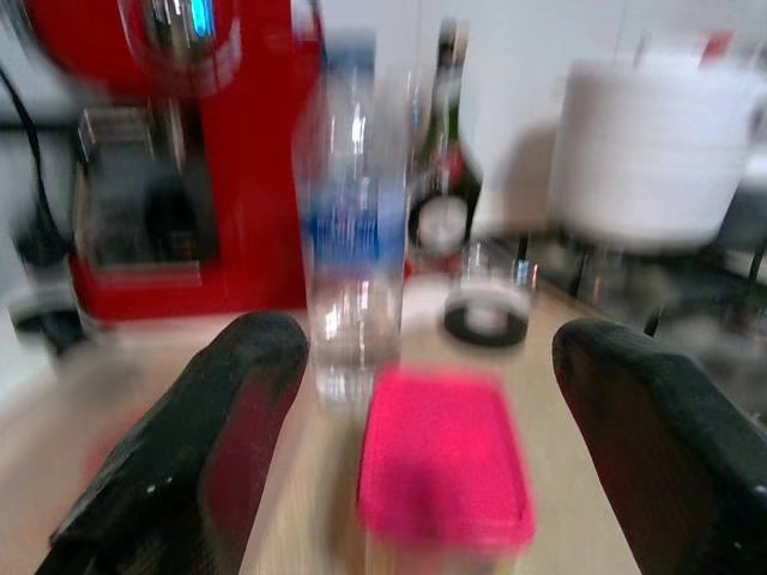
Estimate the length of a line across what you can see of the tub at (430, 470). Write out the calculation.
True span ≈ 6.4 cm
Opposite edges: (360, 470), (525, 470)
Span in the image = 525 - 360 = 165 px
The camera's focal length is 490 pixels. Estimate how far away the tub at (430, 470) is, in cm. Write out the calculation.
Distance from the camera = focal length × true span / span in the image = 490 × 6.4 / 165 = 19.0 cm
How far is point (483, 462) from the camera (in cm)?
19.2
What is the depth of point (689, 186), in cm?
46.5
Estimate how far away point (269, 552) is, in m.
0.224
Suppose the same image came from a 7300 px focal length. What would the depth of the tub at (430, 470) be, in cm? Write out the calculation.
Distance from the camera = focal length × true span / span in the image = 7300 × 6.4 / 165 = 283.2 cm
